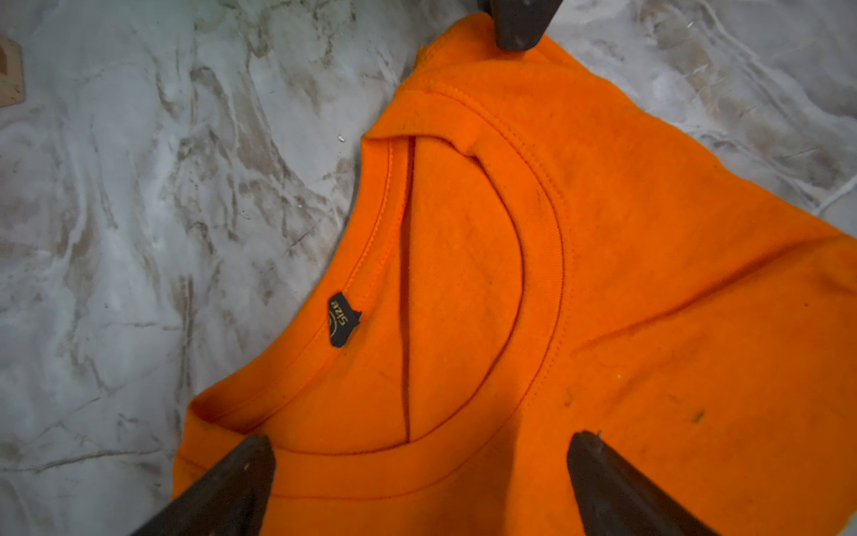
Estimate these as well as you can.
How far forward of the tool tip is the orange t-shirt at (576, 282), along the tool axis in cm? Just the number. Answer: 4.2
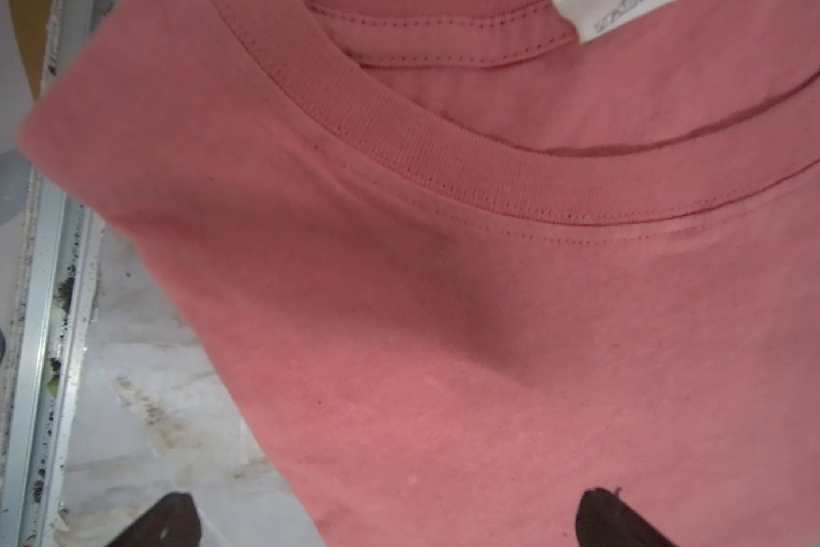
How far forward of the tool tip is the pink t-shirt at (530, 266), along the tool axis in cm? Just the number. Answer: 5.0
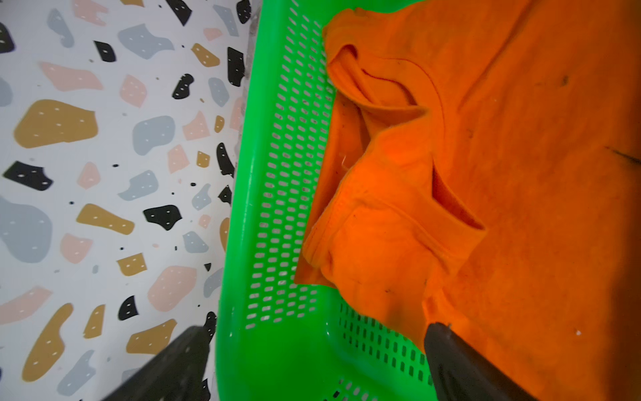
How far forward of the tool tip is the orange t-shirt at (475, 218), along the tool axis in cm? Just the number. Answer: 5.9
